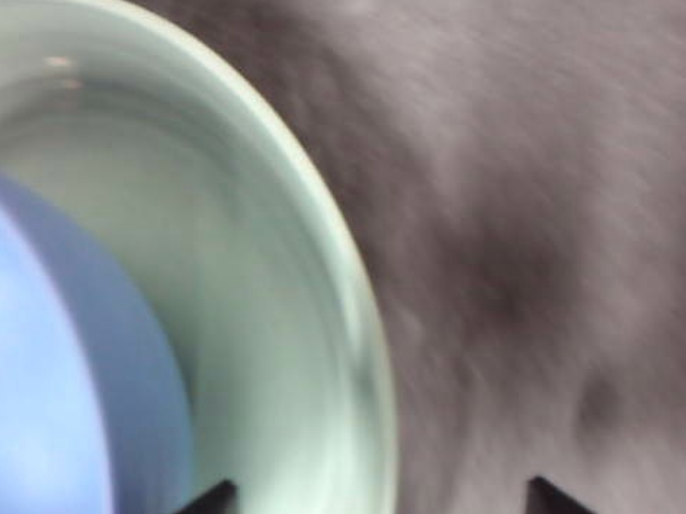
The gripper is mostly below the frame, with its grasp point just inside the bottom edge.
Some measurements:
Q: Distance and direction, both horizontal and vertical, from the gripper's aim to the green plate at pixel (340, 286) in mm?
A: 9mm left and 31mm up
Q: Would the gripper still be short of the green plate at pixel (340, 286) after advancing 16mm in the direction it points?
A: yes
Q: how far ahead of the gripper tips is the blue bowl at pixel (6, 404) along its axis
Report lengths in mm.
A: about 51mm
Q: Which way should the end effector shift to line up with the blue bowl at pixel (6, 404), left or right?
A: left
